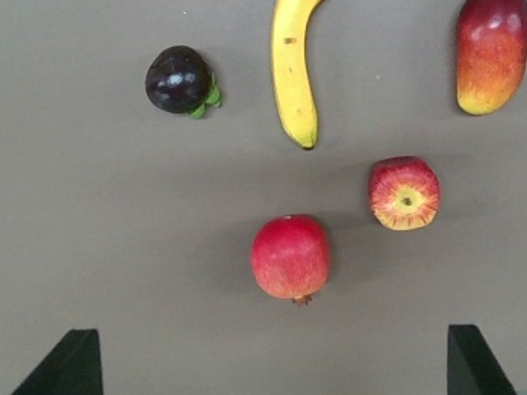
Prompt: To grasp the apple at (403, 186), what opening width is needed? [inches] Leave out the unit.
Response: 2.4

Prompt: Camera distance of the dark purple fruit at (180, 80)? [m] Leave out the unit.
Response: 0.519

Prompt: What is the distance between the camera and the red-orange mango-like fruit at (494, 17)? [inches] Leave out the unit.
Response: 19.8

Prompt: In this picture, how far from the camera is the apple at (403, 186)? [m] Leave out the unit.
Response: 0.521

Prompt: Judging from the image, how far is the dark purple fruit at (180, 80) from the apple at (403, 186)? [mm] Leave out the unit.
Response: 218

